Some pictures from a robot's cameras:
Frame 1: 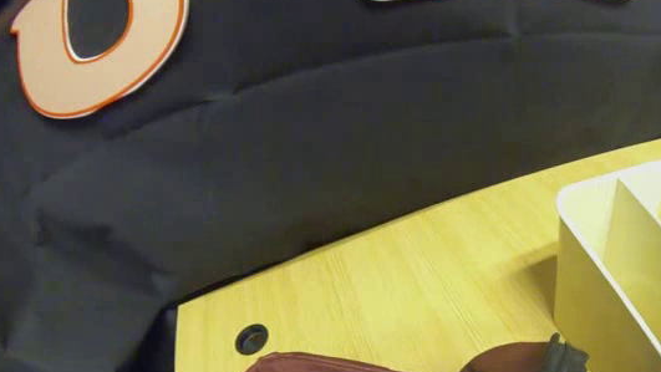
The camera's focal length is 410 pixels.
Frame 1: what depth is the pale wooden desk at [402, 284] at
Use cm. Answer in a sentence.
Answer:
Measured from the camera, the pale wooden desk at [402, 284] is 51.8 centimeters away.
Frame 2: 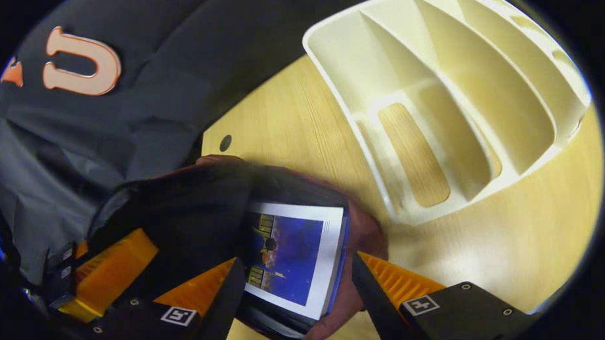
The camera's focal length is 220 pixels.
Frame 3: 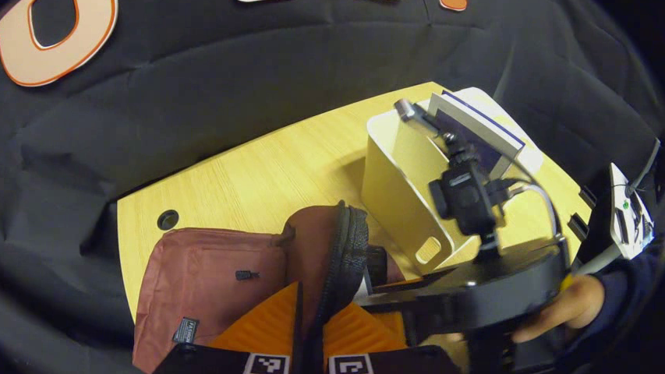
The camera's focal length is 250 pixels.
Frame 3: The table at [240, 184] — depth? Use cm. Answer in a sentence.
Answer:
From the look of it, the table at [240, 184] is 50.5 centimeters from the camera.
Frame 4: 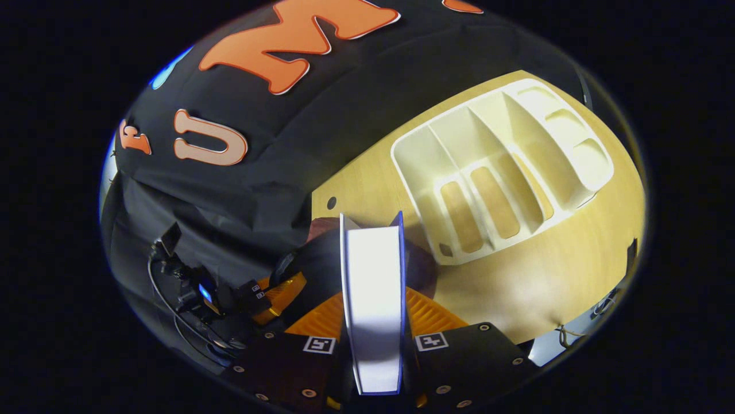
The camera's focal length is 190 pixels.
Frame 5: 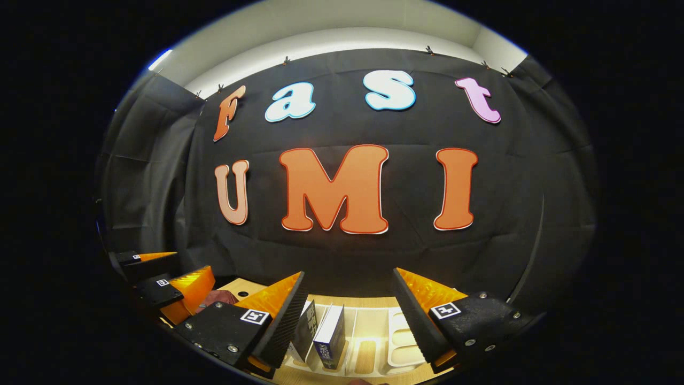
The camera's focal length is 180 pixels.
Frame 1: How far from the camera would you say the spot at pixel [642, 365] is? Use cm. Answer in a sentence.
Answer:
Relative to the camera, the spot at pixel [642, 365] sits at a depth of 20.9 centimeters.
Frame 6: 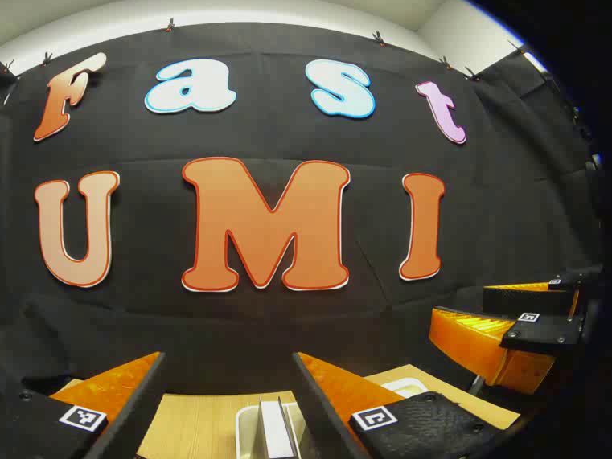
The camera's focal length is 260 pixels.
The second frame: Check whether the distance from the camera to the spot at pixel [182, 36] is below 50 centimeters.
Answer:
yes
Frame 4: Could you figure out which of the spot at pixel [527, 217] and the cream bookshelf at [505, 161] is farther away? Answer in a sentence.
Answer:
Between the spot at pixel [527, 217] and the cream bookshelf at [505, 161], the more distant from the lens is the cream bookshelf at [505, 161].
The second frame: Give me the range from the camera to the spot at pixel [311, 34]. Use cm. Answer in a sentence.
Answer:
Along the camera's viewing axis, the spot at pixel [311, 34] is 18.6 centimeters out.
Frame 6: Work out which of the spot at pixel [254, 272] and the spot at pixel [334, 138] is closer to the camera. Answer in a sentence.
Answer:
Between the spot at pixel [254, 272] and the spot at pixel [334, 138], the one that comes first in depth is the spot at pixel [254, 272].
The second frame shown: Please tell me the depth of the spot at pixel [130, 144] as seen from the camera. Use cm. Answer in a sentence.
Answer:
The distance between the camera and the spot at pixel [130, 144] comes out to 56.6 centimeters.
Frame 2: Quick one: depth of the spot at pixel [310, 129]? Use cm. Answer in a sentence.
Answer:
The distance between the camera and the spot at pixel [310, 129] comes out to 40.1 centimeters.
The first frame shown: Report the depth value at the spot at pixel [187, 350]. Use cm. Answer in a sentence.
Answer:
The distance between the lens and the spot at pixel [187, 350] is 55.9 centimeters.
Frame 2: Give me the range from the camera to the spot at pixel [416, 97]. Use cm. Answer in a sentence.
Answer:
From the lens, the spot at pixel [416, 97] is about 25.9 centimeters away.
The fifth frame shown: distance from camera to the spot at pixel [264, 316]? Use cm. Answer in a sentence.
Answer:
The range from the camera to the spot at pixel [264, 316] is 6.6 centimeters.
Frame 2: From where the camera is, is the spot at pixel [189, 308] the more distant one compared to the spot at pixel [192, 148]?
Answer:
no
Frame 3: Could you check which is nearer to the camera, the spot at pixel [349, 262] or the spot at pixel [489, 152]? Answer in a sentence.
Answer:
Of the spot at pixel [349, 262] and the spot at pixel [489, 152], the shallower in depth is the spot at pixel [349, 262].
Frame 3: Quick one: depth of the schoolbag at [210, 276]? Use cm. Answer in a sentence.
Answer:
The camera sees the schoolbag at [210, 276] at a depth of 29.1 centimeters.
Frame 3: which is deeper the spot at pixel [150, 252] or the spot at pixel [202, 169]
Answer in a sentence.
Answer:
Of the spot at pixel [150, 252] and the spot at pixel [202, 169], the one sitting further away is the spot at pixel [202, 169].
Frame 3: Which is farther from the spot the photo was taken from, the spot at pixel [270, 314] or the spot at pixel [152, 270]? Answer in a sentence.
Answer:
In terms of distance to the camera, between the spot at pixel [270, 314] and the spot at pixel [152, 270] the larger belongs to the spot at pixel [152, 270].
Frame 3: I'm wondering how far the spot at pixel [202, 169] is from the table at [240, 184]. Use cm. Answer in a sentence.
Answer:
distance from the table at [240, 184] to the spot at pixel [202, 169] is roughly 11.9 centimeters
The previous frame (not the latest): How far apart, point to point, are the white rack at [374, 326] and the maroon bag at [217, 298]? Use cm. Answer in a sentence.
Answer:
In the real scene, the white rack at [374, 326] and the maroon bag at [217, 298] are separated by 54.2 centimeters, point to point.
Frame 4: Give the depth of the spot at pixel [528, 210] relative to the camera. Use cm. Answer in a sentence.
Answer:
The range from the camera to the spot at pixel [528, 210] is 25.2 centimeters.
